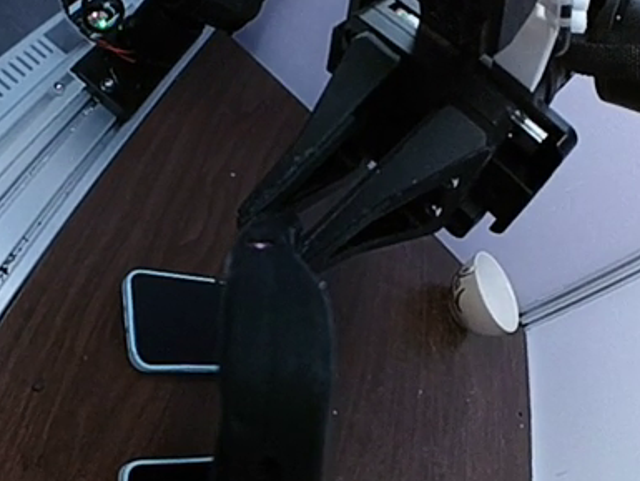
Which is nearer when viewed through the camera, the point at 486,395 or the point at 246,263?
the point at 246,263

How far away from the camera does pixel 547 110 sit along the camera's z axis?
18.4 centimetres

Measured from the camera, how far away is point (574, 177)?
0.79 meters

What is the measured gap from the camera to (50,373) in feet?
1.06

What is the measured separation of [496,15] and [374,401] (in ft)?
1.55

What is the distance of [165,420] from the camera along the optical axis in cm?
37.2

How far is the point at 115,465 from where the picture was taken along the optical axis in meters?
0.33

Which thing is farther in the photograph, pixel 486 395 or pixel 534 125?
pixel 486 395

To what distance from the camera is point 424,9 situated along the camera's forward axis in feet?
0.53

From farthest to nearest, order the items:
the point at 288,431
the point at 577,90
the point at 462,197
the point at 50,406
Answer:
the point at 577,90, the point at 50,406, the point at 462,197, the point at 288,431

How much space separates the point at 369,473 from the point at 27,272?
0.35m

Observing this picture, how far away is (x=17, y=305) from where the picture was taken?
325 millimetres

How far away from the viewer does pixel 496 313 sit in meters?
0.76

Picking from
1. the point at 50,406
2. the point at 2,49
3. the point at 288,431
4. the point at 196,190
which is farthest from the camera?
the point at 196,190

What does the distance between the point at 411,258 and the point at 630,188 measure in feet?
1.24

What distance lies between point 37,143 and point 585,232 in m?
0.80

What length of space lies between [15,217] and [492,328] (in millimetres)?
584

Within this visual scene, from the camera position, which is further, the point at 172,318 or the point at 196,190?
the point at 196,190

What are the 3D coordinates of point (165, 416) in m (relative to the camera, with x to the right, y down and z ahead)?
(-0.106, 0.124, 0.373)

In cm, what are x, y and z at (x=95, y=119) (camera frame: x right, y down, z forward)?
(-18.7, -10.1, 43.9)

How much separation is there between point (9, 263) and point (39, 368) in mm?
73

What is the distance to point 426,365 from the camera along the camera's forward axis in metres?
0.65

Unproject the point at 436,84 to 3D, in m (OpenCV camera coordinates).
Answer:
(0.040, -0.052, 0.184)
